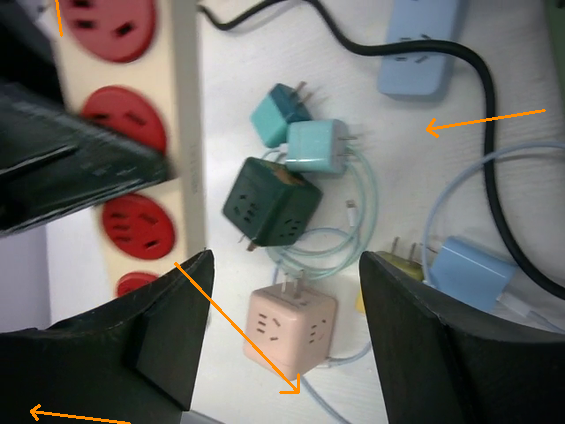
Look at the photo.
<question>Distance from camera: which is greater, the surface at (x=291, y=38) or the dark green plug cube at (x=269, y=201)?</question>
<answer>surface at (x=291, y=38)</answer>
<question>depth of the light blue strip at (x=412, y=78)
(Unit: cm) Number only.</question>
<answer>23.0</answer>
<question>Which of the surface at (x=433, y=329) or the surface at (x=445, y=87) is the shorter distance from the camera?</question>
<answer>surface at (x=433, y=329)</answer>
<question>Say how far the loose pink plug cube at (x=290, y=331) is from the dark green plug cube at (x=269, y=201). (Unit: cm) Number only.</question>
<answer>9.9</answer>
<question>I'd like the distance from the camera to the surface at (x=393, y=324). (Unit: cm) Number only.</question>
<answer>10.2</answer>
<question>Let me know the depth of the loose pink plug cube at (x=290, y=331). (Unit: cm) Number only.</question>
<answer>25.9</answer>
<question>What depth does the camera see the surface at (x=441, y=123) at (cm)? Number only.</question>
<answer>24.5</answer>
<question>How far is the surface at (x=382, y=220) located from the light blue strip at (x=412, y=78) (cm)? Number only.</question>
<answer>10.5</answer>
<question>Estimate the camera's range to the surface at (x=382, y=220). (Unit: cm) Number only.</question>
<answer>27.3</answer>
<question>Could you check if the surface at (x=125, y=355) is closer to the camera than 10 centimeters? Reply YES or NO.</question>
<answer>YES</answer>
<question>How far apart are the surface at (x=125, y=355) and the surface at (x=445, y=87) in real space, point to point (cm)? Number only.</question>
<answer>24.4</answer>
